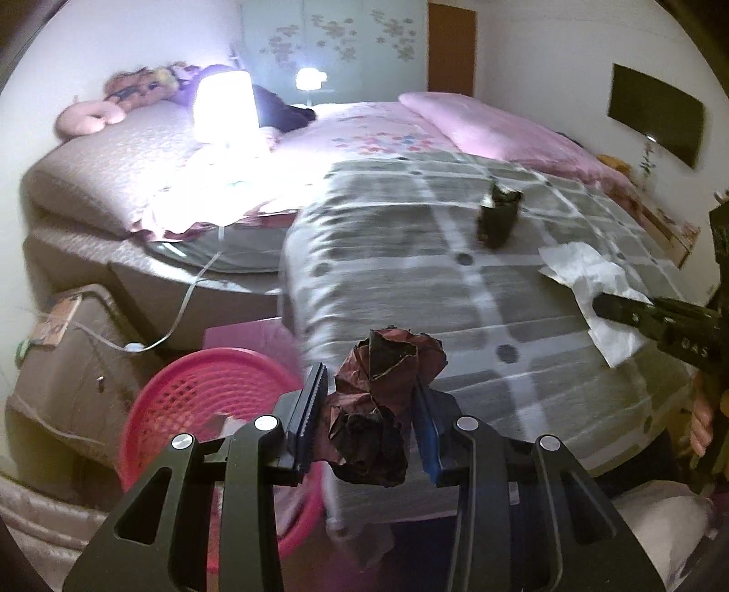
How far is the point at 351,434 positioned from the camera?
8.5 cm

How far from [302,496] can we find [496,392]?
20.9 centimetres

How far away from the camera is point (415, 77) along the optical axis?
2.62 metres

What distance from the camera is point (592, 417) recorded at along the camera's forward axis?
13.4 centimetres

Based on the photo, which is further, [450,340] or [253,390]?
[253,390]

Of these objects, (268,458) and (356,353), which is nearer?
(268,458)

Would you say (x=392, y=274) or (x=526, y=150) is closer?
(x=392, y=274)

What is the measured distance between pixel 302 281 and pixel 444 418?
7.14 inches

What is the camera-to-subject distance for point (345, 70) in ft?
8.26

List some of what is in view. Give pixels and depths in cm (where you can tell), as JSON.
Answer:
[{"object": "crumpled dark red paper ball", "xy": [383, 401], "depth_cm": 9.6}, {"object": "cardboard box", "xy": [59, 346]}, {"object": "pink basket", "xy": [192, 387], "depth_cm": 24.6}, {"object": "lit lamp", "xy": [226, 107], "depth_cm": 51.2}, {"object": "white cable", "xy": [187, 294]}, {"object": "tissue", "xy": [588, 273], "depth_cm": 16.8}]

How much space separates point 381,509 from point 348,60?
3776 mm

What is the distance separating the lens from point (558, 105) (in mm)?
1756

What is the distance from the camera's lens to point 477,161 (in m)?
0.48

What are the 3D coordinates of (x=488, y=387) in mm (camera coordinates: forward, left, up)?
(157, -77, -52)

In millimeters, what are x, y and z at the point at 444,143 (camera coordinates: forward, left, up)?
(942, -311, 621)

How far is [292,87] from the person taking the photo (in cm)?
258.5

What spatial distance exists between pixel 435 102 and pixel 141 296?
161.9 centimetres

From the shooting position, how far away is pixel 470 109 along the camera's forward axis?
3.627 ft
